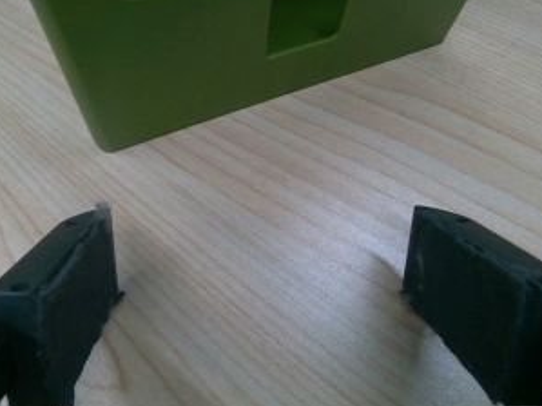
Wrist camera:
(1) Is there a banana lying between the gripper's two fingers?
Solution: No, there isn't.
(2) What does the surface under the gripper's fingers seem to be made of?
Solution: It seems to be made of light wood or a wood-look laminate.
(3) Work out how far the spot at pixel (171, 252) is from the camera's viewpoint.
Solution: 14.2 centimeters
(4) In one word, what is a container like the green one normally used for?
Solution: Storage
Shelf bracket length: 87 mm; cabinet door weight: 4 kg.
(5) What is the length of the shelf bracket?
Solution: The shelf bracket is 87 mm long.
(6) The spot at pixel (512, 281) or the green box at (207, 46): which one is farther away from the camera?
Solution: the green box at (207, 46)
